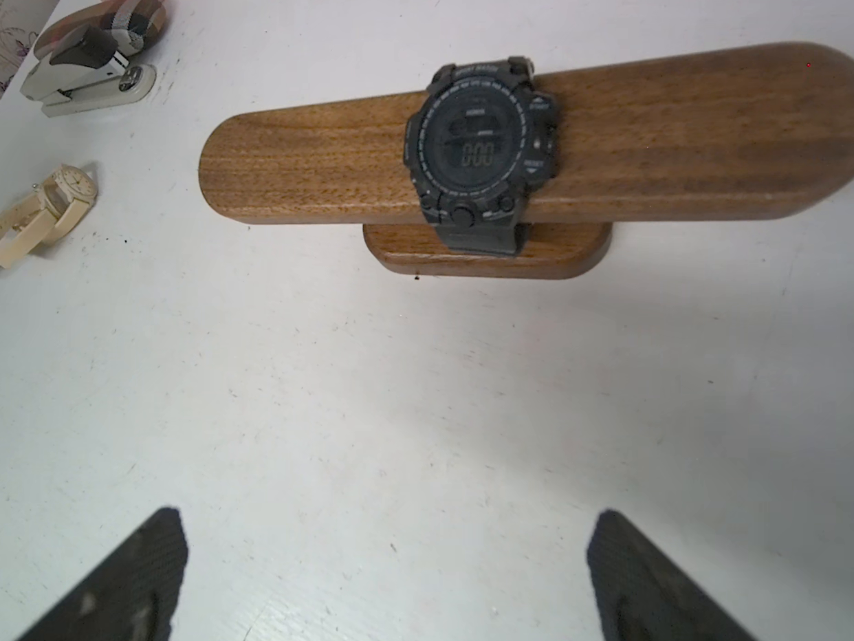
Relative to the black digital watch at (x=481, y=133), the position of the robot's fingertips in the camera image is lower.
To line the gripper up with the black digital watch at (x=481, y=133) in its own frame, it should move 3.4cm to the right and 5.6cm up.
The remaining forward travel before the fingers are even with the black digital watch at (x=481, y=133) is 10.2cm.
